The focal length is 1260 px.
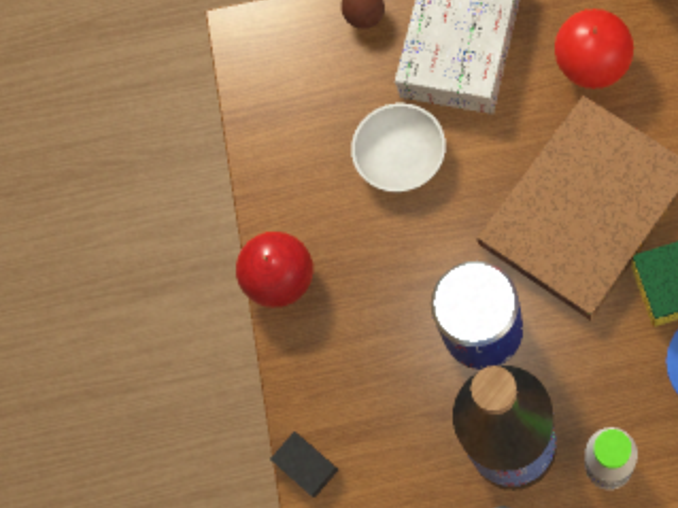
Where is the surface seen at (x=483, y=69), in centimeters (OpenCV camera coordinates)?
(13.6, -17.5, 118.6)

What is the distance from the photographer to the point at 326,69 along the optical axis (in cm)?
125.8

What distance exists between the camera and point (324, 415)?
45.76 inches

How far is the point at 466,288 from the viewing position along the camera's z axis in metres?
1.058

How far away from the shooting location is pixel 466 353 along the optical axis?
1.083 meters

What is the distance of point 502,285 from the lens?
1.053 metres

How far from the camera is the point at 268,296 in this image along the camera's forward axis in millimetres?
1151

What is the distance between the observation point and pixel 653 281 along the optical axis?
1.104m

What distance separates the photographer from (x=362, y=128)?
3.972 feet

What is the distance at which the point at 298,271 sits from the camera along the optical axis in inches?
45.24
